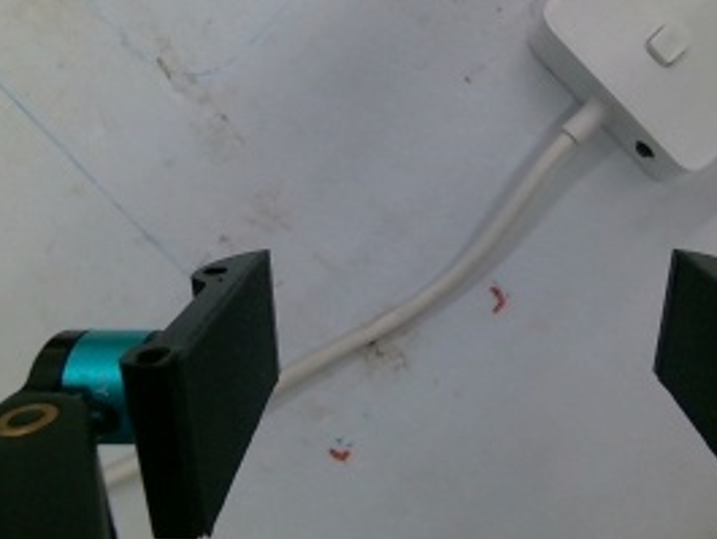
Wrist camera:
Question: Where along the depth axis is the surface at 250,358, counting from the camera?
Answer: The surface at 250,358 sits about 9.9 centimeters away.

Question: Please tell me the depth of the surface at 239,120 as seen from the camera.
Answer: Close to 25.7 centimeters.

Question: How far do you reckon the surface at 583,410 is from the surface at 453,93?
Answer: roughly 14.6 centimeters

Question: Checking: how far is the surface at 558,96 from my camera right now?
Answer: Depth: 24.0 centimeters.

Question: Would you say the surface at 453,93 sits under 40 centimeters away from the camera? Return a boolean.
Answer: True

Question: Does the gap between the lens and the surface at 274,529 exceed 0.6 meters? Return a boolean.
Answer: False

